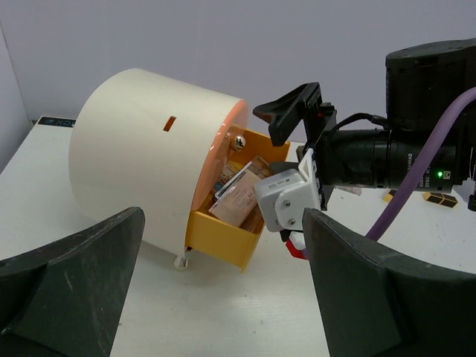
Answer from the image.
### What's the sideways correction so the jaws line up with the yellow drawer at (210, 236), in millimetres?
21 to the left

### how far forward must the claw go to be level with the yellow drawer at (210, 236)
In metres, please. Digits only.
0.090

